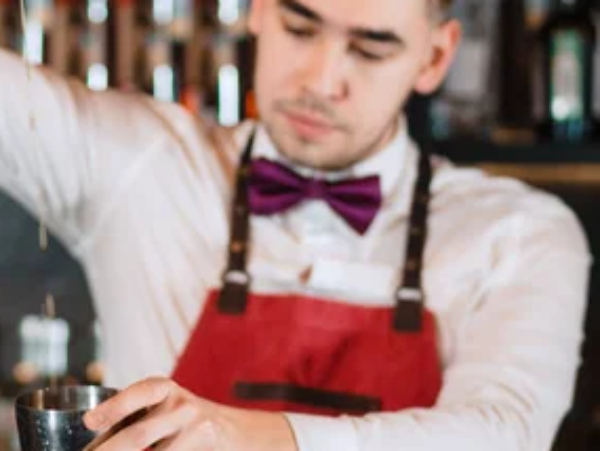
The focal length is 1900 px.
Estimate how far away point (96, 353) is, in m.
2.75
